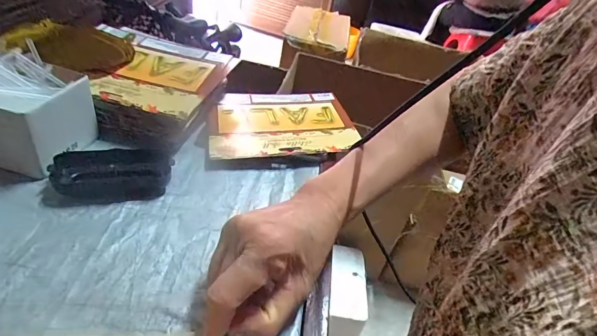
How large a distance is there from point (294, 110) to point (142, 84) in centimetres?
20.5

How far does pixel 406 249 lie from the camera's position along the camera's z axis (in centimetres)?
107.0

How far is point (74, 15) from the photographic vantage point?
0.95 meters

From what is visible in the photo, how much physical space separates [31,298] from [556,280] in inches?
13.92

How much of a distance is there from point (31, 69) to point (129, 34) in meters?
0.17

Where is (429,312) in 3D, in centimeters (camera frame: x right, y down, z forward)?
(10.9, 12.0, 29.9)

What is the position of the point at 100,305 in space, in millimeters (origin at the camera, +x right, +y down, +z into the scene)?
(-153, 107, 281)

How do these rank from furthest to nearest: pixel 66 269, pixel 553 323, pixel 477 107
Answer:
pixel 477 107
pixel 66 269
pixel 553 323

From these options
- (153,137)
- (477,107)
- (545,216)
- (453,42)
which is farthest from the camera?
(453,42)

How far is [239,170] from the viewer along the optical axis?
0.43 meters

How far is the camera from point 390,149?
349 mm

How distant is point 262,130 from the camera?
1.549 feet

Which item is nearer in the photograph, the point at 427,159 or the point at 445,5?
the point at 427,159

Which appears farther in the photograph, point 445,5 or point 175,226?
point 445,5

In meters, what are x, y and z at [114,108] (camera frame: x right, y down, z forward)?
(-0.213, -0.069, 0.419)

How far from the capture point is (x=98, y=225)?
1.109 feet

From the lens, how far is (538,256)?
20.2 centimetres

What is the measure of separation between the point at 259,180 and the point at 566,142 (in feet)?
0.96

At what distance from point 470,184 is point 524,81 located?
0.286 feet

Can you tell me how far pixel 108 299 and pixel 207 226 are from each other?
0.10m

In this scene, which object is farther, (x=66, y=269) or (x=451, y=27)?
(x=451, y=27)

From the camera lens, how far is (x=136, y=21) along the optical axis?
3.316ft

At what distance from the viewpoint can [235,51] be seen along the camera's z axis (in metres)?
1.97
